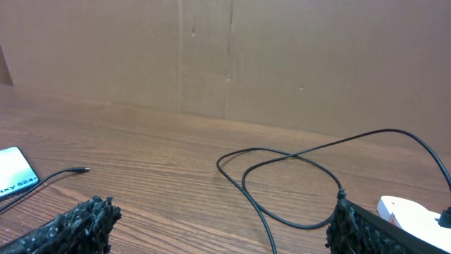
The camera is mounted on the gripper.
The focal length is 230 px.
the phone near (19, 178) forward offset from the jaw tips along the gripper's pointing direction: 22.5 centimeters
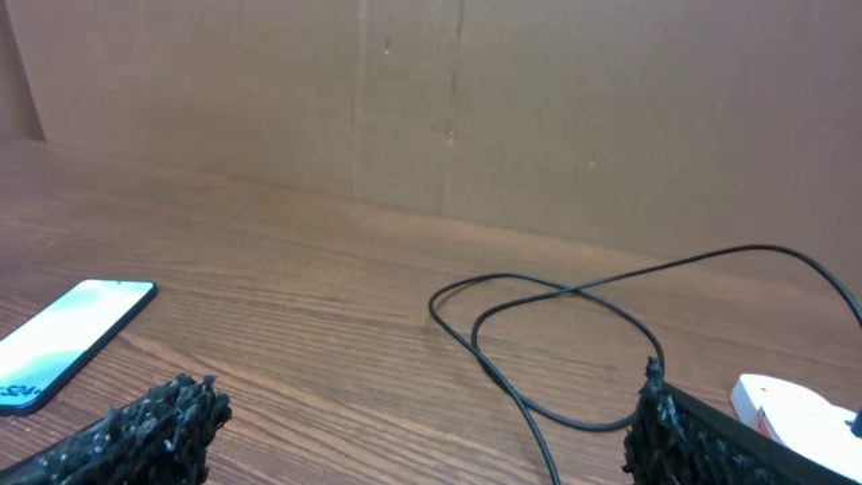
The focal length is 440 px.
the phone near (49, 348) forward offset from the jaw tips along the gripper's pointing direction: 20.3 centimeters
